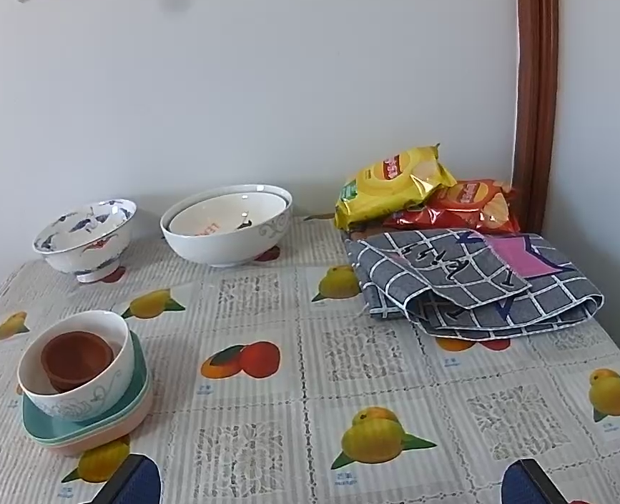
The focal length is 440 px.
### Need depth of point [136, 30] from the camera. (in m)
0.622 metres

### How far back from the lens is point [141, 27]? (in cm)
62.2 centimetres

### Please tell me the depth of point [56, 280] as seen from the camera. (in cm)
65.4 centimetres

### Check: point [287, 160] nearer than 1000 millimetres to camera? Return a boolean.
True

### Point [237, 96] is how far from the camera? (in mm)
692 millimetres

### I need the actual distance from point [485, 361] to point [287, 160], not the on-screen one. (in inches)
18.8 inches

